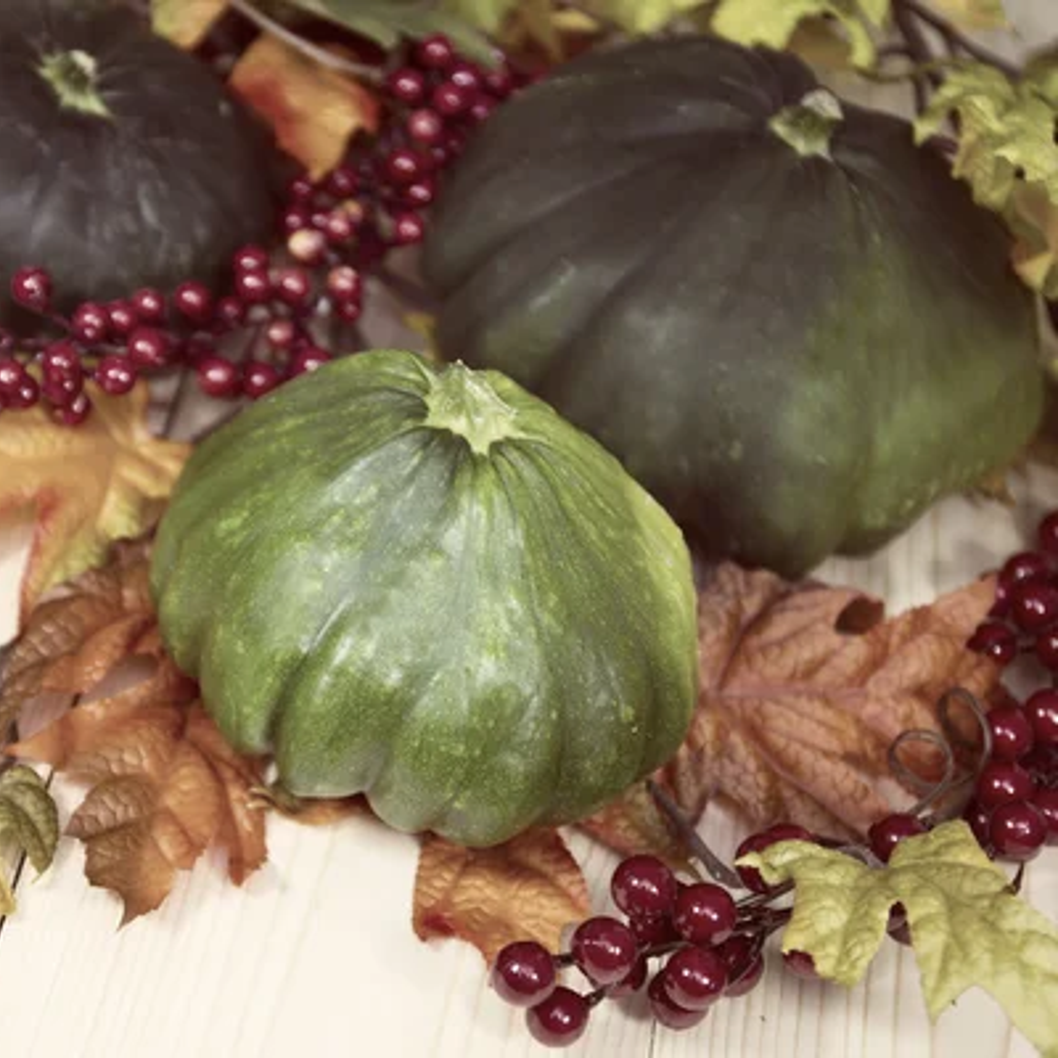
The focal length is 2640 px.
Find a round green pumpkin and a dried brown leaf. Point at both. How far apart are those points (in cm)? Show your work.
Round green pumpkin: pixel (741, 297), depth ≈ 64.6 cm
Dried brown leaf: pixel (815, 696), depth ≈ 65.4 cm
Offset across the image ≈ 10.0 cm
Depth offset = 65.4 - 64.6 = 0.8 cm
Straight-line distance = sqrt(offset across the image^2 + depth offset^2) = sqrt(10.0^2 + 0.8^2) = 10.0 cm
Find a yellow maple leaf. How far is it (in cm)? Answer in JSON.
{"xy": [3, 485], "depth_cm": 66.4}
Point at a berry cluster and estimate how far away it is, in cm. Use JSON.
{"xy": [115, 339], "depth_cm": 68.0}
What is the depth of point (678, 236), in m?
0.655
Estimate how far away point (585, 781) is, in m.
0.603
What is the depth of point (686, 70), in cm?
68.8
